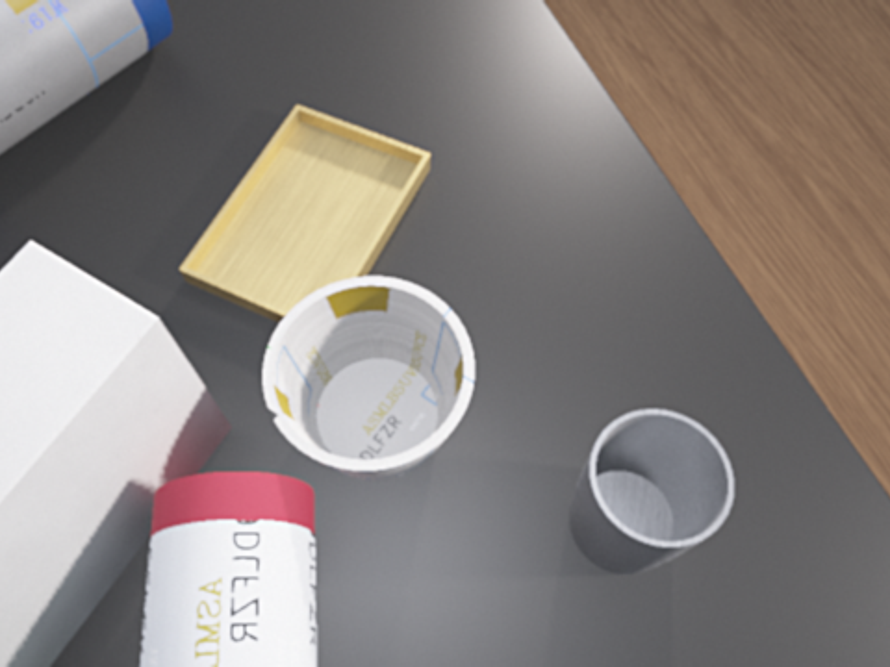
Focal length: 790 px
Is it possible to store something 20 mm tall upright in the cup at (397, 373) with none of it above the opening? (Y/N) Y
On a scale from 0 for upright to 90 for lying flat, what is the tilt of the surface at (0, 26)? 49°
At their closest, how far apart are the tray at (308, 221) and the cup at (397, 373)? 13 mm
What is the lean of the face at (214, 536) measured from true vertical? 90°
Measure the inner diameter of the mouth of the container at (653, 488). 39 mm
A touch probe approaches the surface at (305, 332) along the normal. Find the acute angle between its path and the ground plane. 11°
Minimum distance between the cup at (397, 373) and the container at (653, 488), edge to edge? 41 mm
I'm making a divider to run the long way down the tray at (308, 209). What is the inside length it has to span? 94 mm
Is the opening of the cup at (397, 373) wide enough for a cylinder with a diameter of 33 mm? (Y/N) Y
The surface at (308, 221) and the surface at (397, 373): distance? 85 mm
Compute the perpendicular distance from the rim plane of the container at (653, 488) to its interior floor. 53 mm
